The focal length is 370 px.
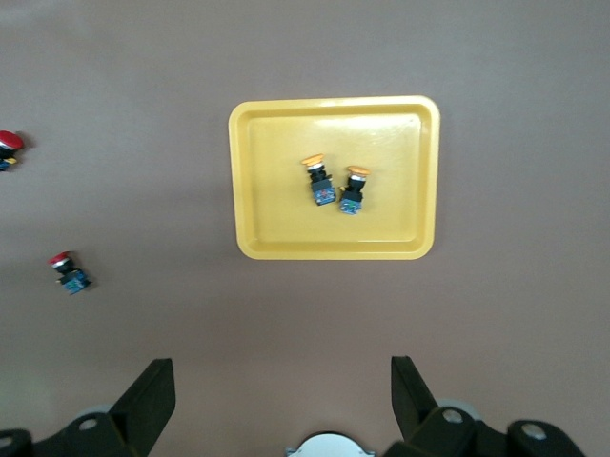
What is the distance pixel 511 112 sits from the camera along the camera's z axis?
0.575 meters

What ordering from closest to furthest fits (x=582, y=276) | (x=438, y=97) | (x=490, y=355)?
(x=438, y=97) < (x=582, y=276) < (x=490, y=355)

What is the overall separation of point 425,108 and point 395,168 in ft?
0.346

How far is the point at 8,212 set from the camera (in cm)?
70.6

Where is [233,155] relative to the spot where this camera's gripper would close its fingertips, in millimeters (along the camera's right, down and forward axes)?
(-112, -183, 447)

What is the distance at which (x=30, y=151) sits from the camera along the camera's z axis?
67.1 cm

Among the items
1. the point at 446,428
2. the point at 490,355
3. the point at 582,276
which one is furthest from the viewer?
the point at 490,355

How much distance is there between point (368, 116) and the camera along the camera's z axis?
599 millimetres

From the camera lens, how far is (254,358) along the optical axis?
727 millimetres

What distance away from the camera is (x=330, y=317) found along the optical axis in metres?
0.690

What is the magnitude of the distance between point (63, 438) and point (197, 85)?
606mm

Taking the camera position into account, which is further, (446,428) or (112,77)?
(112,77)

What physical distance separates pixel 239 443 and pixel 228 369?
180 mm

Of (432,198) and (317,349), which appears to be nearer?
(432,198)

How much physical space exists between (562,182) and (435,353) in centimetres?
36.7

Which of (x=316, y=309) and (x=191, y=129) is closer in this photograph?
(x=191, y=129)

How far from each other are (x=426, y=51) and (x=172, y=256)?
55.9 cm

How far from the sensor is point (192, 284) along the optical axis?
2.305 ft

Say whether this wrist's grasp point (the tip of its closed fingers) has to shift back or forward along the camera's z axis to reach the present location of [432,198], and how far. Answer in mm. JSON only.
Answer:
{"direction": "forward", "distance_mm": 435}

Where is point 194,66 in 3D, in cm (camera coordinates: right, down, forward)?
(-18.6, -27.1, 60.6)

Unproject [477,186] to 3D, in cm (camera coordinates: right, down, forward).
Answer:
(28.0, -7.3, 60.6)

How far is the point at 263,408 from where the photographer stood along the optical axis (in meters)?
0.754

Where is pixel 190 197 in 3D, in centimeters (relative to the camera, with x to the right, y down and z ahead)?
(-21.0, -5.8, 66.1)

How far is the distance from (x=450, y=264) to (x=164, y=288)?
1.748ft

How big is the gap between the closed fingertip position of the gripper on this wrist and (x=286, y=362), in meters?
0.593

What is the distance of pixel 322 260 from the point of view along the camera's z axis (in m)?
0.665

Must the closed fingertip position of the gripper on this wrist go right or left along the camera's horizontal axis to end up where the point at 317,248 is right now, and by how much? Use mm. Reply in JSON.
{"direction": "right", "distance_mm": 29}
